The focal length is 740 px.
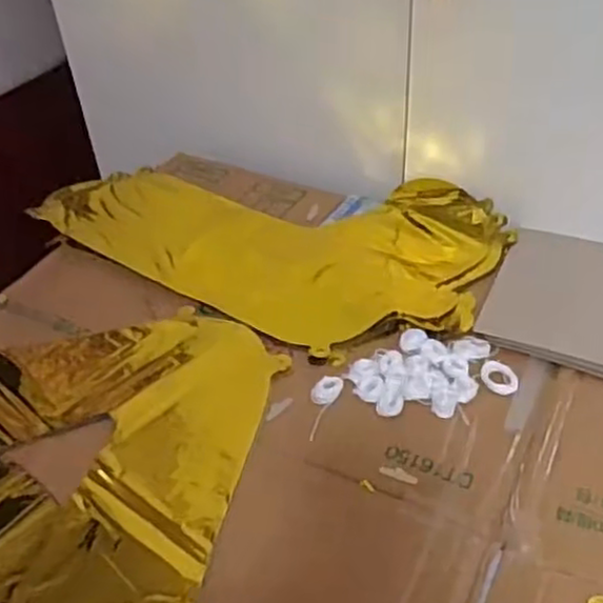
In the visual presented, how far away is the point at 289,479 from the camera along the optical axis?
504 mm

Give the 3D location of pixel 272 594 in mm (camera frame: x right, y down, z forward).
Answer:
(-17, 178, 444)

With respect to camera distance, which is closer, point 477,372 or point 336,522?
point 336,522

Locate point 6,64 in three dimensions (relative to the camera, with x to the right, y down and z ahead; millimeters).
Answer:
(-432, -347, 1161)

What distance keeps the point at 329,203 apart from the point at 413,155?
0.329ft

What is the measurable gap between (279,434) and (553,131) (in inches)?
14.93

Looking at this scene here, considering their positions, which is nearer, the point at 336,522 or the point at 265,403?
the point at 336,522

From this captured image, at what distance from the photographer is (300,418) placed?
54.3cm

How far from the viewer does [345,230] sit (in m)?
0.726

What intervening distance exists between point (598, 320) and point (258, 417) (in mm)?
355

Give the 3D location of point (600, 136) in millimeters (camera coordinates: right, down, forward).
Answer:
(272, -149, 661)

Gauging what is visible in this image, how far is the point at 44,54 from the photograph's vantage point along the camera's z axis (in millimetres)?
1206

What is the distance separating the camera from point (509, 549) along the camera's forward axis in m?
0.455

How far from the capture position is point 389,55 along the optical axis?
2.301ft

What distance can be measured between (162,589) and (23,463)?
0.152 metres

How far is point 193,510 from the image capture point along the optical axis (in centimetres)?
48.5

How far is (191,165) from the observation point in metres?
0.850

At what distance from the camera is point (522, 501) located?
1.576 ft

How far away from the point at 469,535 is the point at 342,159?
1.486 feet

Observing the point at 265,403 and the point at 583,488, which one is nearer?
the point at 583,488

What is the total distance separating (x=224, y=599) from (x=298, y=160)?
1.717 ft
